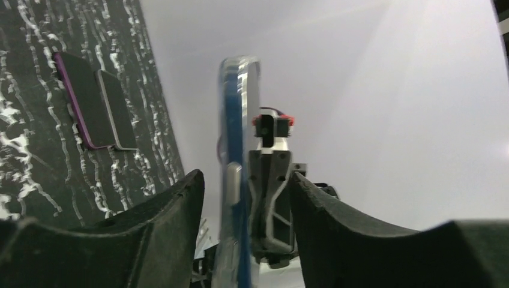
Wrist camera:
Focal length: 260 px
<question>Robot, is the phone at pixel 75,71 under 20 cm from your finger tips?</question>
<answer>nope</answer>
